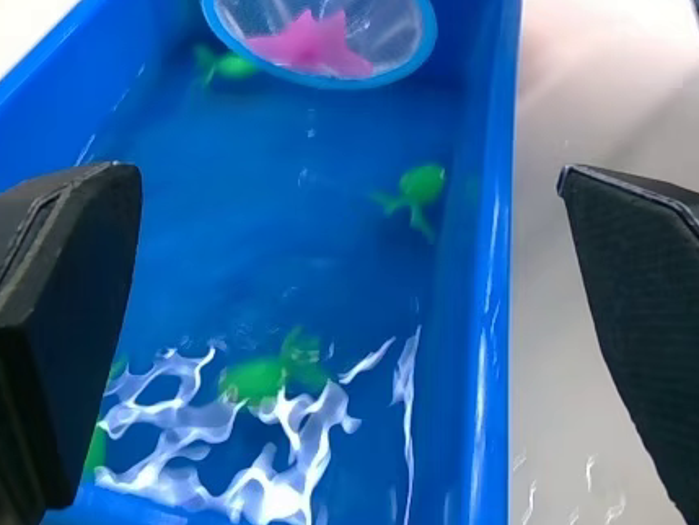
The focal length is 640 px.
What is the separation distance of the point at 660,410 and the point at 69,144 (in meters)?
0.270

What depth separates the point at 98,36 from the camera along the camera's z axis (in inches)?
10.91

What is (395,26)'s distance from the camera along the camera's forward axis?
0.267 m

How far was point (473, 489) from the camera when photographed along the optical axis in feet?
0.510

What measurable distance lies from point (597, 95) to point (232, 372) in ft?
0.965

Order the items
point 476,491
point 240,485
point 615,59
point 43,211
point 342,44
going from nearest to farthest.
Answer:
1. point 43,211
2. point 476,491
3. point 240,485
4. point 342,44
5. point 615,59

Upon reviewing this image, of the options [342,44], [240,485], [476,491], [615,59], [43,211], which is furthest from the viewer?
[615,59]

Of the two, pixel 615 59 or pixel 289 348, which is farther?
pixel 615 59

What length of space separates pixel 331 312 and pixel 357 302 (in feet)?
0.037

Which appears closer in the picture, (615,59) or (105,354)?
(105,354)

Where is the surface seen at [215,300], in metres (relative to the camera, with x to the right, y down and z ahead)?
(-0.052, 0.014, 0.247)

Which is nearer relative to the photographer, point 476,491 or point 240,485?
point 476,491

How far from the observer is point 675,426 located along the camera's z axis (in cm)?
7.5

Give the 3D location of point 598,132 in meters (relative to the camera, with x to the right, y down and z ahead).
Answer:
(0.143, -0.075, 0.373)

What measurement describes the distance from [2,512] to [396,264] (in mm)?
209

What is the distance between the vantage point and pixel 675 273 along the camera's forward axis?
74mm

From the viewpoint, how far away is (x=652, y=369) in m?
0.078

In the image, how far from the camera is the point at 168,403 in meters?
0.222

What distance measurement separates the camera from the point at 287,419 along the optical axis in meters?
0.222

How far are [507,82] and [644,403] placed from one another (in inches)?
7.38

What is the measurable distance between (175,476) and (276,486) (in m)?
0.032

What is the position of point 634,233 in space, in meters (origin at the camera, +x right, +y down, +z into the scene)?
(0.036, -0.004, 0.082)

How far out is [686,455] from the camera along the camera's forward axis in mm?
73
